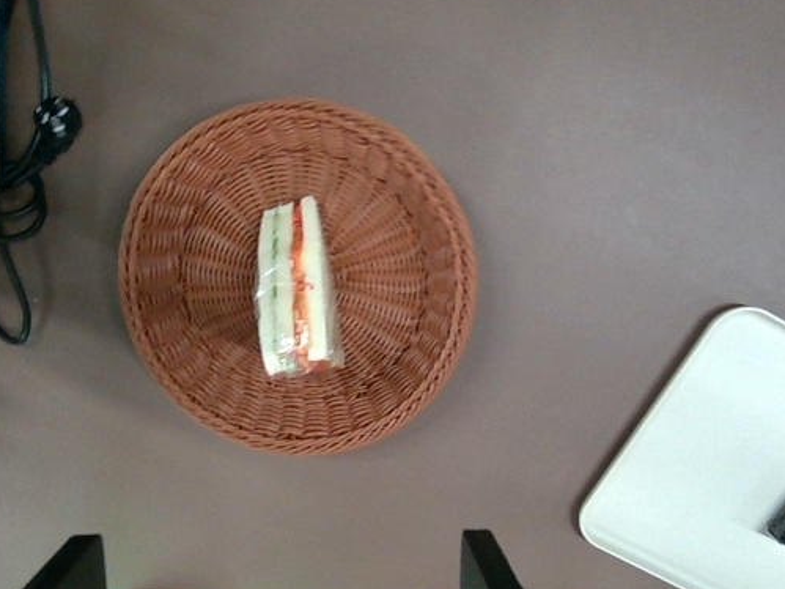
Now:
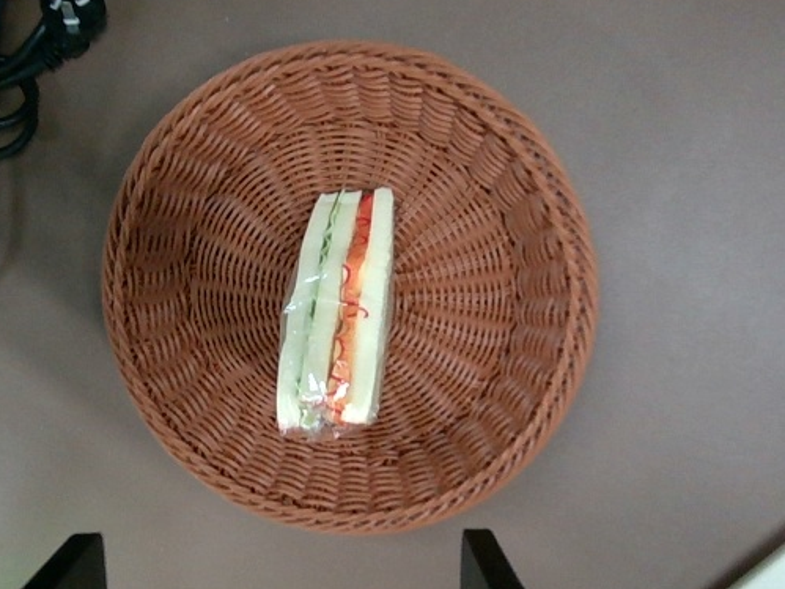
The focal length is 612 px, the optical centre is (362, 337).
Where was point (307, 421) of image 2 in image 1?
[285, 365]
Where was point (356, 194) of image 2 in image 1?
[289, 205]
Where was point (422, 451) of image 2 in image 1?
[383, 380]
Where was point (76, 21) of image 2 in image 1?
[62, 127]
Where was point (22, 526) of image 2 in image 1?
[100, 513]
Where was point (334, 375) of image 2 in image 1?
[297, 331]
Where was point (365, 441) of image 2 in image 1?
[341, 384]
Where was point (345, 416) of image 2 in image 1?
[310, 356]
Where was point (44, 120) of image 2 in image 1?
[52, 202]
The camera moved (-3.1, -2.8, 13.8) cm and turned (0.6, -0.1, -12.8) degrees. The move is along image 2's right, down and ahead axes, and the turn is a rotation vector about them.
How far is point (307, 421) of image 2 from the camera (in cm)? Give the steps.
Match in image 1: (285, 365)
Lens distortion: small
Without the rotation = (285, 365) rotated by (-0.6, 0.1, 12.8) degrees = (281, 354)
Parallax in y = 354 - 421 = -67 px
Pixels from centre = 354 - 337 = 17 px
Depth = (focal length · move down - pixels from centre · move ahead) / parallax = (612 · (-2.8) - 17 · 13.8) / (-67) = (-1713.6 - 234.6) / (-67) = -1948.2 / (-67) = 29.1 cm
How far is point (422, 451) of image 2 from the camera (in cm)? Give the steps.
Match in image 1: (383, 380)
Lens distortion: small
Without the rotation = (383, 380) rotated by (-0.6, 0.1, 12.8) degrees = (373, 390)
Parallax in y = 390 - 451 = -61 px
Pixels from centre = 390 - 337 = 53 px
Depth = (focal length · move down - pixels from centre · move ahead) / parallax = (612 · (-2.8) - 53 · 13.8) / (-61) = (-1713.6 - 731.4) / (-61) = -2445 / (-61) = 40.1 cm
